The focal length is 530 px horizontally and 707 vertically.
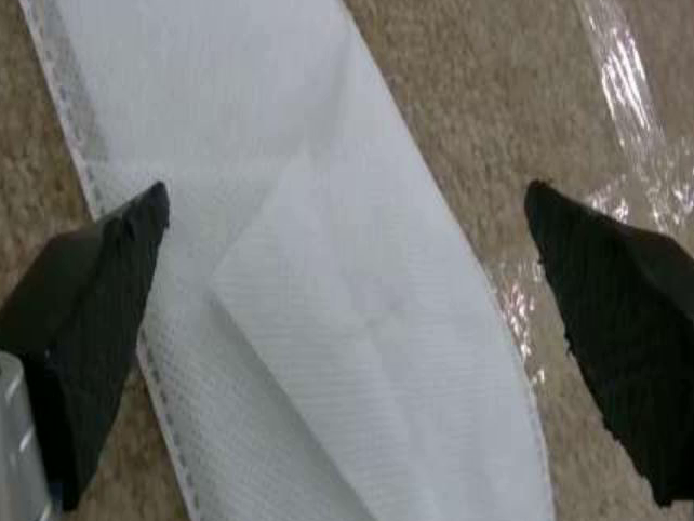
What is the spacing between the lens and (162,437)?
13.2 centimetres

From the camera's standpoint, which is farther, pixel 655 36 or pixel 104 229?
pixel 655 36

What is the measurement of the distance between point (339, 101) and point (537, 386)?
10.8 cm

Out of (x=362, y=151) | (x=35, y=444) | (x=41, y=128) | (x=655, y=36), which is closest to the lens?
(x=35, y=444)

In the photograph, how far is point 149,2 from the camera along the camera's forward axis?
13.7 centimetres

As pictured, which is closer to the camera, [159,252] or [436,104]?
[159,252]

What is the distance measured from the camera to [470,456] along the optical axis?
0.174m

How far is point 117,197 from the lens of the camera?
0.130 meters

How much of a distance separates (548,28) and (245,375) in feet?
0.635

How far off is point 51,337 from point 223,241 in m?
0.065

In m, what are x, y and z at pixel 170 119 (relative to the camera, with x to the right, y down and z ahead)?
(-0.048, -0.028, 0.137)

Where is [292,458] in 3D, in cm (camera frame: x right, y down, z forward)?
(-1.5, 3.9, 14.0)

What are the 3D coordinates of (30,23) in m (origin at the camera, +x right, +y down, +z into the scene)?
(-0.081, -0.046, 0.126)

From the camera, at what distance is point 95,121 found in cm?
12.9

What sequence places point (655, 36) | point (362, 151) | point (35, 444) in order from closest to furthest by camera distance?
point (35, 444) → point (362, 151) → point (655, 36)

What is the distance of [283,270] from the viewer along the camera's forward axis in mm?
147

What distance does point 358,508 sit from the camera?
0.148 m

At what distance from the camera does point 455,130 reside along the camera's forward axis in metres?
0.203

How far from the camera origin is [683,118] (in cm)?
30.4

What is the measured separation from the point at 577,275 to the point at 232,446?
86 millimetres

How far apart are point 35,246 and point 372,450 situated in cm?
9.8

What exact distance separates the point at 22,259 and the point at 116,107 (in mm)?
36

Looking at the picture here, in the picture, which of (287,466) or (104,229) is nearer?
(104,229)
